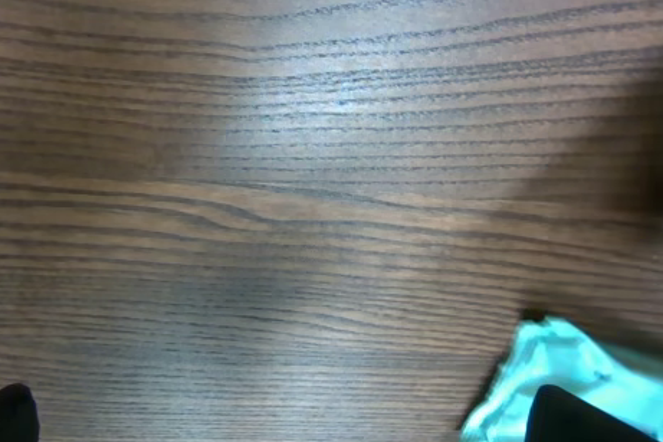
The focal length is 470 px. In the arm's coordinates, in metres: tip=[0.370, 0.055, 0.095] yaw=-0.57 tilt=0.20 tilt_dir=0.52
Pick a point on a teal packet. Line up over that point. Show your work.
Teal packet: pixel (650, 390)
Where the gripper would land: (249, 257)
Error right in the picture ≈ 0.207 m
Error up in the picture ≈ -0.078 m
Picture right, in the arm's axes = (cos(yaw), sin(yaw)) = (cos(-0.57), sin(-0.57)) = (0.842, -0.540)
Picture up, in the arm's axes = (-sin(yaw), cos(yaw)) = (0.540, 0.842)
Move = error right × picture right + error up × picture up = 0.207 × (0.842, -0.540) + (-0.078) × (0.540, 0.842) = (0.132, -0.177) m
Target = tip + move = (0.370, 0.055) + (0.132, -0.177) = (0.502, -0.122) m
Distance to move = √(0.132² + (-0.177)²) = 0.221 m
Lined up before the move (within 0.02 m)? 0.221 ≥ 0.02, so no
